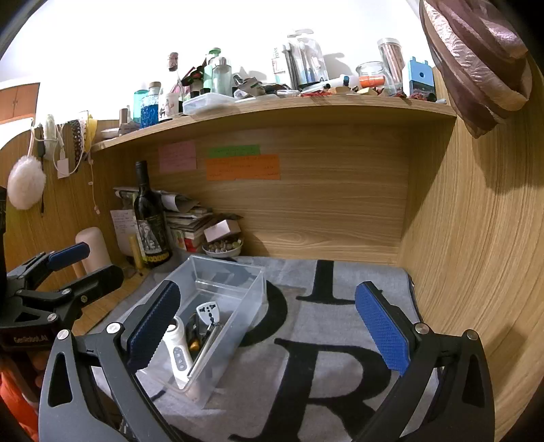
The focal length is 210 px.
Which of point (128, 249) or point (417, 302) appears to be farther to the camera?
point (128, 249)

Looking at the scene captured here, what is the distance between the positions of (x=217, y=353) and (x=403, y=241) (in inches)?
18.46

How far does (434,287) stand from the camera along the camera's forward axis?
10.02 inches

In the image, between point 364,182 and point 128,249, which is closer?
point 364,182

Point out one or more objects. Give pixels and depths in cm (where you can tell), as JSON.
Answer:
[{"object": "clear plastic bin", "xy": [251, 298]}, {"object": "white travel adapter", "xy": [208, 310], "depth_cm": 31.3}]

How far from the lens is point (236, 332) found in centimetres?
27.5

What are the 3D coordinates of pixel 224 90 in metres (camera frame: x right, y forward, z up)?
(-0.086, 0.363, 0.279)

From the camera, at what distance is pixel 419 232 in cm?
34.5

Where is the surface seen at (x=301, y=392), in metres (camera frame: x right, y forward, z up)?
(0.045, 0.204, -0.214)

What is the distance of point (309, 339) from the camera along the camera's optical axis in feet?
0.96

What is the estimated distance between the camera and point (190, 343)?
0.27 metres

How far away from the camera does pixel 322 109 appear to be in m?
0.26

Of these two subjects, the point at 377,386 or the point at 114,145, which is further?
the point at 114,145

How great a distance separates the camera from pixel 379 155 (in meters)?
0.41

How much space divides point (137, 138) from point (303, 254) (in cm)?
48.8

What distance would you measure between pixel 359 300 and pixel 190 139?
0.59m

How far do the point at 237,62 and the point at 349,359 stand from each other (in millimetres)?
683

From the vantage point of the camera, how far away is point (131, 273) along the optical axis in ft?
1.61
